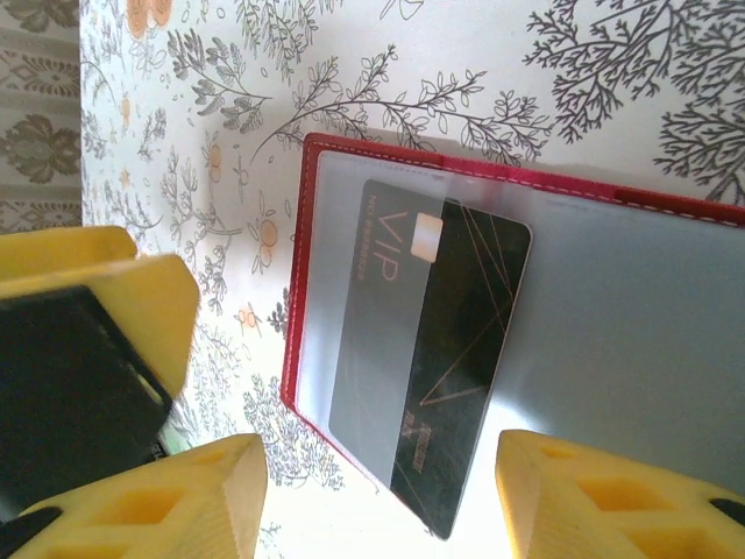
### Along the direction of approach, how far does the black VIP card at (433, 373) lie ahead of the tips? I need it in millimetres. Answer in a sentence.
The forward distance from the fingertips along the gripper's axis to the black VIP card at (433, 373) is 31 mm.

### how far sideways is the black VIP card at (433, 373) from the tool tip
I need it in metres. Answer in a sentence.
The off-center distance of the black VIP card at (433, 373) from the gripper centerline is 0.015 m to the right.

